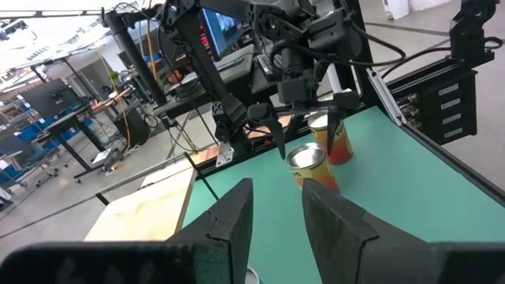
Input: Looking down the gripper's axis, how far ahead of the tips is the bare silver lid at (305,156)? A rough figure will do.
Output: About 31 cm.
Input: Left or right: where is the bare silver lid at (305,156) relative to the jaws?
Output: It's right for the bare silver lid at (305,156).
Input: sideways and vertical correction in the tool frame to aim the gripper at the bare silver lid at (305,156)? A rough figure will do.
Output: You'd move 8 cm right and 11 cm down.
